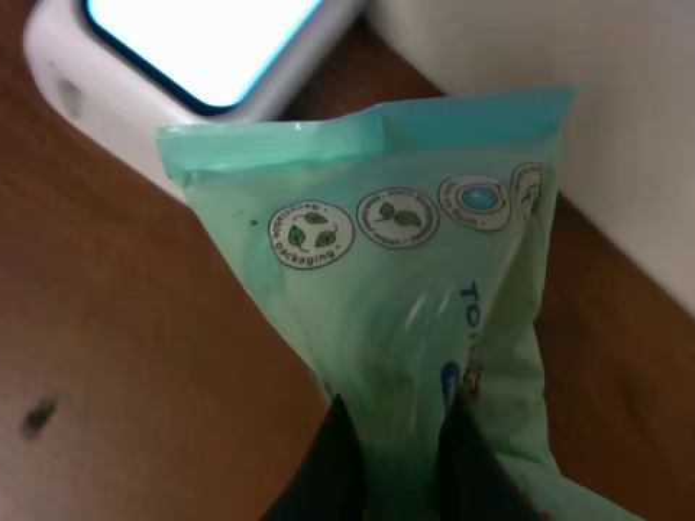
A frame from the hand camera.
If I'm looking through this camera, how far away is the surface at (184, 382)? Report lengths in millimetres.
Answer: Approx. 237 millimetres.
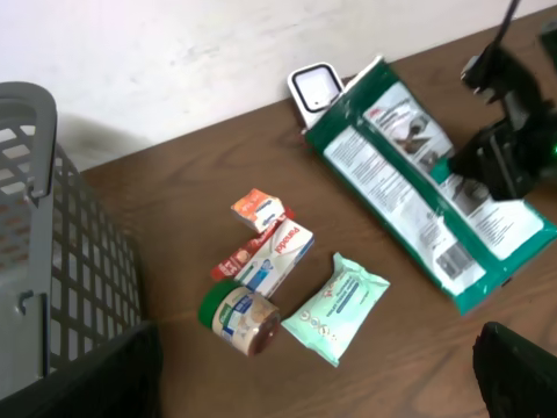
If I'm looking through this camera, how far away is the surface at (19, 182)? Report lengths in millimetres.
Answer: Approx. 481 millimetres.
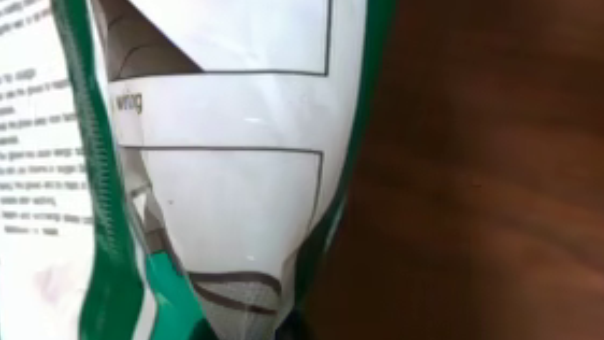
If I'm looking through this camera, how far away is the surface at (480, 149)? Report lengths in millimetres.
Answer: Approx. 255 millimetres.
